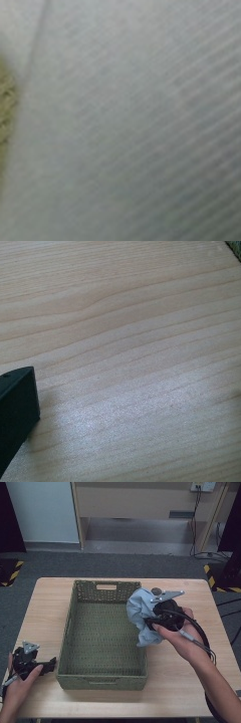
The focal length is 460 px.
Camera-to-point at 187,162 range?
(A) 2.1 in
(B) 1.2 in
(A)
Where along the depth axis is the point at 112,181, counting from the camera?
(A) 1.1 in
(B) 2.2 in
(B)
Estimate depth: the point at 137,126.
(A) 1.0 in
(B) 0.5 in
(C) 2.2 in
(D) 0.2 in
(C)
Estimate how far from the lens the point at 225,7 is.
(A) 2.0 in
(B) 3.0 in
(A)
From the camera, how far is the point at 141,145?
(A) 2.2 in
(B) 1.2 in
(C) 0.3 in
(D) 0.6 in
(A)
